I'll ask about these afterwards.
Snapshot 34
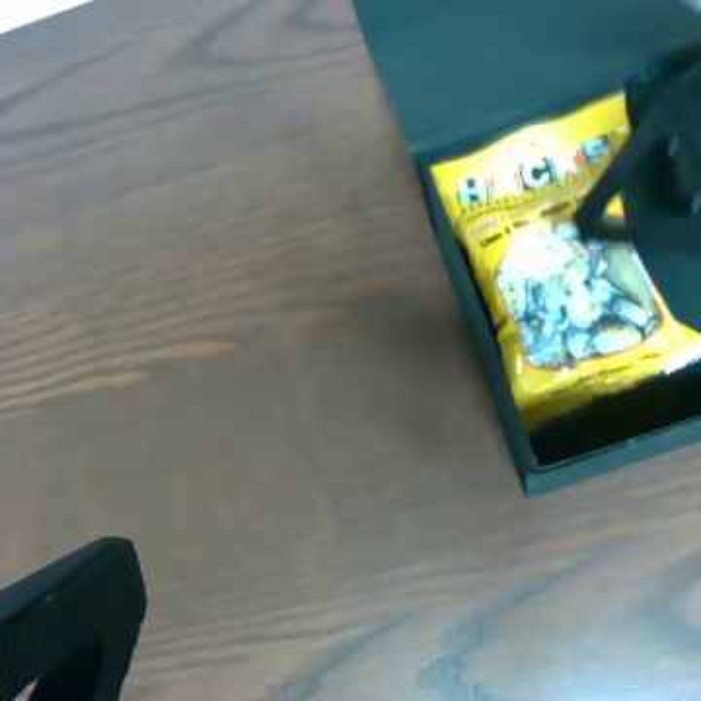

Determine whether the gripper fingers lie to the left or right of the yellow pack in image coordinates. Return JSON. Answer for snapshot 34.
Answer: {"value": "left"}
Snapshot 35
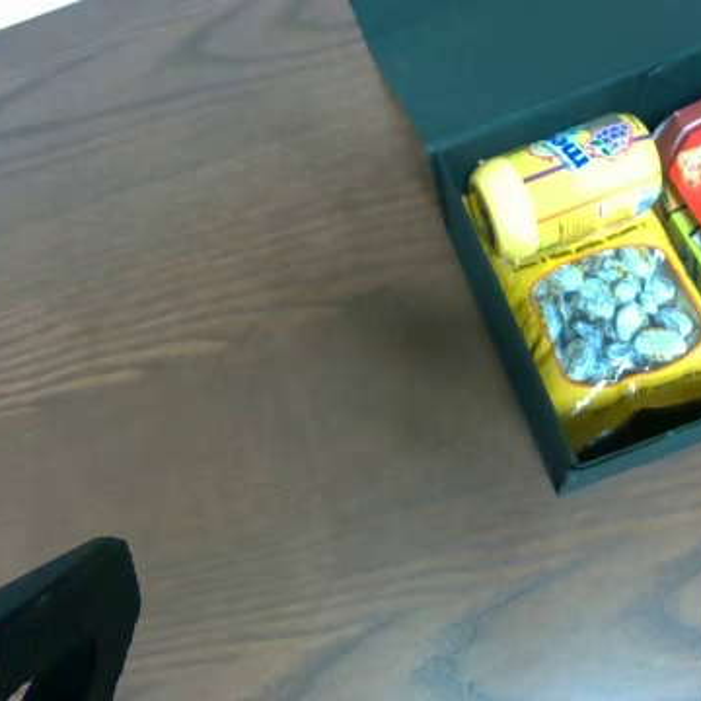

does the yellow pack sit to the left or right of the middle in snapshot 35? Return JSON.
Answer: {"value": "right"}
